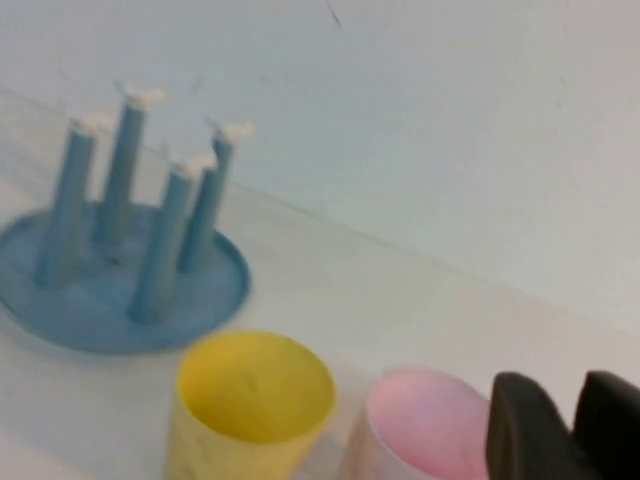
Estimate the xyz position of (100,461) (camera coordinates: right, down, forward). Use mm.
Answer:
(-114, 109, 320)

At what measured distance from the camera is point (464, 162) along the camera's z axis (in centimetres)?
56.7

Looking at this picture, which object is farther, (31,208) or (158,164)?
(158,164)

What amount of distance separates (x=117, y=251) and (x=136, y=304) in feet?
0.249

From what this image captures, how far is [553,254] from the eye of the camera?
59.1 cm

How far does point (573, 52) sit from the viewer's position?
503mm

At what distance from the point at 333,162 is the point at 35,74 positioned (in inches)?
12.53

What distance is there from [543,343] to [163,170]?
1.306ft

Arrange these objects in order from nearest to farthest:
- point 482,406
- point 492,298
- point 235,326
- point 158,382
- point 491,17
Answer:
point 482,406
point 158,382
point 235,326
point 491,17
point 492,298

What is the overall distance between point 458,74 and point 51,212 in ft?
1.145

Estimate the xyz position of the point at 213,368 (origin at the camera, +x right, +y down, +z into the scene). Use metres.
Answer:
(-0.053, 0.058, 0.306)

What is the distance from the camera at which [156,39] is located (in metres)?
0.578

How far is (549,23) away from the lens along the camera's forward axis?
1.633 feet

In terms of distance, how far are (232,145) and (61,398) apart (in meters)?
0.202

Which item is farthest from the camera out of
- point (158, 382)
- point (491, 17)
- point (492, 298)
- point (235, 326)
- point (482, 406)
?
point (492, 298)

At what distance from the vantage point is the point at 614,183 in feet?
1.789

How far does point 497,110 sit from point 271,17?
0.217 m

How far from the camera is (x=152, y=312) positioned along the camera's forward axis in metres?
0.413

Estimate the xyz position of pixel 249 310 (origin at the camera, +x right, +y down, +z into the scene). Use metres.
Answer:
(-0.053, 0.044, 0.464)

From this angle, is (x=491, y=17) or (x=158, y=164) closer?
(x=491, y=17)

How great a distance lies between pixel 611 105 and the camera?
515 mm

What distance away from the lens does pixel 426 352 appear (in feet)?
1.587
